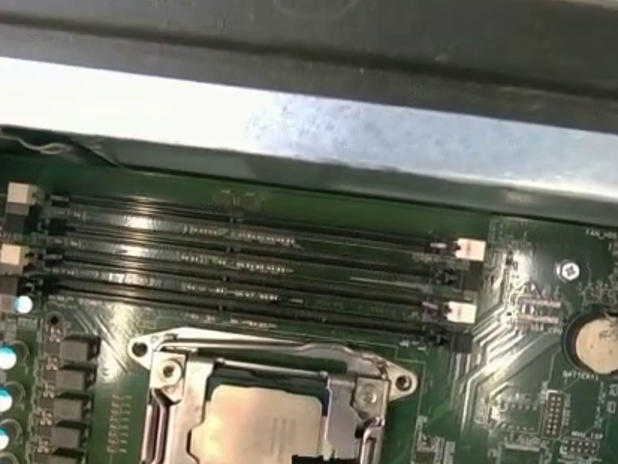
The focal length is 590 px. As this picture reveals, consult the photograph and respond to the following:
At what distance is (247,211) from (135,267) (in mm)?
45

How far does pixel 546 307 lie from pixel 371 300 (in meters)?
0.063

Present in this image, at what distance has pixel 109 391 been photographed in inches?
8.24

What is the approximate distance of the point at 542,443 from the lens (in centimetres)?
21.3

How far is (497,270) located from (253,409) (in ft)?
0.325

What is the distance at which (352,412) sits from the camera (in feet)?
0.670

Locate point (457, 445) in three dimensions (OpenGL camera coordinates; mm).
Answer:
(54, -77, -212)

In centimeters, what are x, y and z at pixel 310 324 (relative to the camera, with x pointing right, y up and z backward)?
(0.0, -3.3, -20.9)

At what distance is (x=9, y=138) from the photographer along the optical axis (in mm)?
182

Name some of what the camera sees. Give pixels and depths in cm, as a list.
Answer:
- small flat square chip (249, 449): 20.3 cm

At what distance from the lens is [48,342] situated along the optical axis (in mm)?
209

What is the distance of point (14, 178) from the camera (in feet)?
0.685

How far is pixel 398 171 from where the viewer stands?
0.200 feet

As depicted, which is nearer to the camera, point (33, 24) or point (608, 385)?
point (33, 24)

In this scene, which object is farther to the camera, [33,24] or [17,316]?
[17,316]

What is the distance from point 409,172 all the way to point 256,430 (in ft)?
0.533

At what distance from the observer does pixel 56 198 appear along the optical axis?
20.3cm
